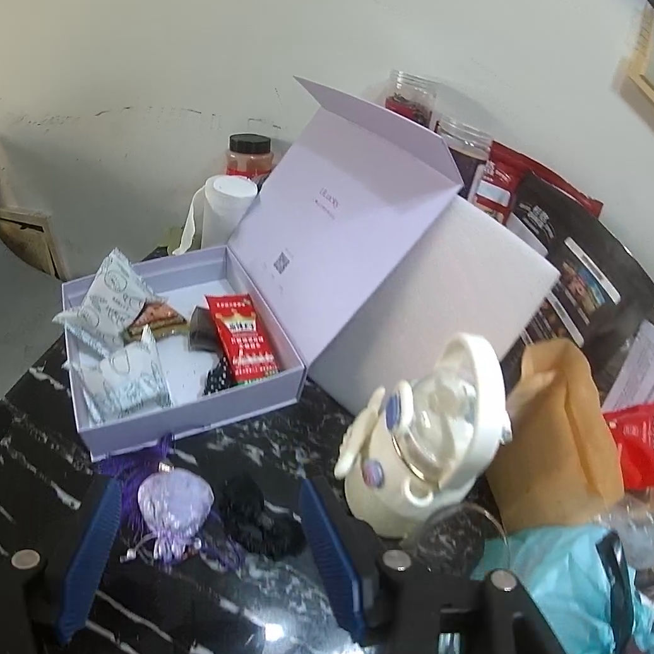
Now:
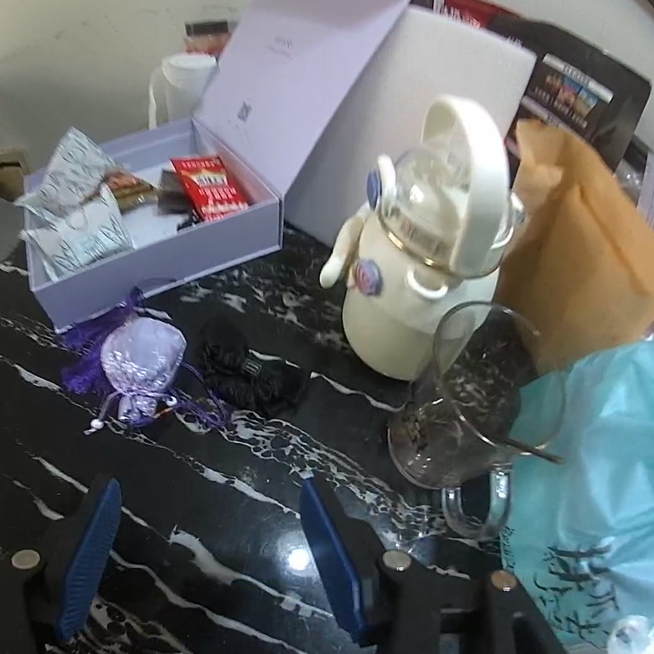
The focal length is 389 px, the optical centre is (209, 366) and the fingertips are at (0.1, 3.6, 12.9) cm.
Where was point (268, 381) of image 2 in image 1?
[280, 536]
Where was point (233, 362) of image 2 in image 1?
[251, 515]
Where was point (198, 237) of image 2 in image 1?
[229, 398]
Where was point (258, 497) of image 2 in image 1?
[262, 623]
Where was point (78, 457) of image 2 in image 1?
[111, 577]
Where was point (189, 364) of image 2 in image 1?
[213, 512]
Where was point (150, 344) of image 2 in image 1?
[185, 499]
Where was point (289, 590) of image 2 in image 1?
out of view
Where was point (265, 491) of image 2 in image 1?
[268, 619]
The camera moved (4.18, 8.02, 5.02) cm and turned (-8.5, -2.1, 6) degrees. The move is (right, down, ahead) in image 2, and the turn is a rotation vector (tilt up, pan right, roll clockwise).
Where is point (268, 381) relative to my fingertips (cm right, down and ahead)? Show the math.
In image 1: (280, 536)
Lens distortion: too large to triangulate
Estimated depth ≈ 28.9 cm
Right of the camera = (x − centre x) × depth ÷ focal length = (268 − 209) × 28.9 ÷ 389 = 4.4 cm
Down from the camera = (y − centre y) × depth ÷ focal length = (381 − 366) × 28.9 ÷ 389 = 1.1 cm
From the fingertips = (right, down, depth) − fingertips = (4.4, 1.1, 28.9) − (0.1, 3.6, 12.9) = (4.3, -2.5, 16.0) cm
Would closing now pinch that exact spot? no
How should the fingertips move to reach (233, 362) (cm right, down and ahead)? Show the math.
In image 1: (251, 515)
Lens distortion: too large to triangulate
Estimated depth ≈ 29.7 cm
Right of the camera = (x − centre x) × depth ÷ focal length = (233 − 209) × 29.7 ÷ 389 = 1.8 cm
Down from the camera = (y − centre y) × depth ÷ focal length = (362 − 366) × 29.7 ÷ 389 = -0.3 cm
From the fingertips = (right, down, depth) − fingertips = (1.8, -0.3, 29.7) − (0.1, 3.6, 12.9) = (1.7, -3.9, 16.8) cm
Would closing now pinch that exact spot? no
